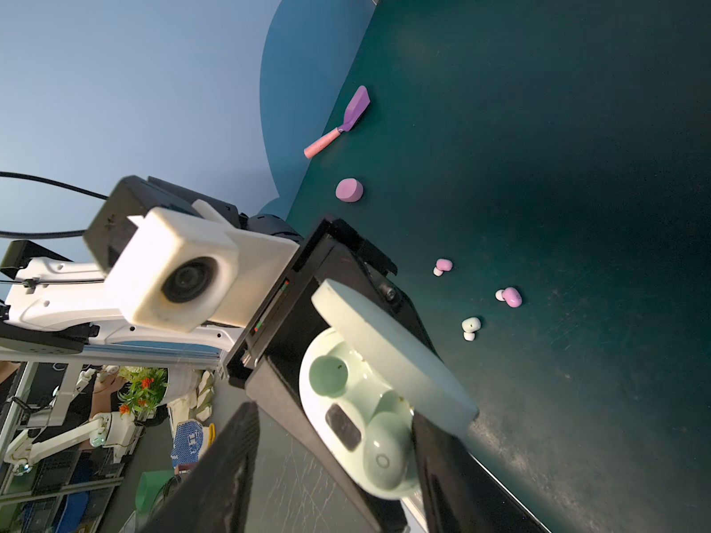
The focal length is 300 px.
Input: Tell me if point (x=534, y=376) is farther away than point (x=276, y=249).
1. Yes
2. No
Output: 1
Input: Straight-line distance, the whitish earbud seen at (x=471, y=326) to the pink earbud seen at (x=443, y=267)?
1. 82 mm
2. 39 mm
Output: 1
Input: Given point (x=689, y=194) and the pink earbud seen at (x=443, y=267), return the one farther from the camera.
1. point (x=689, y=194)
2. the pink earbud seen at (x=443, y=267)
Output: 2
Input: Looking at this photo, what's the depth of the whitish earbud seen at (x=471, y=326)?
1. 564 mm
2. 379 mm
3. 839 mm
Output: 2
Input: Please tell me the depth of point (x=9, y=424) as seen from the camera.
1. 614 mm
2. 1261 mm
Output: 1
Input: Which would the camera see as farther away: point (x=195, y=295) or point (x=263, y=380)?
1. point (x=195, y=295)
2. point (x=263, y=380)
Output: 2
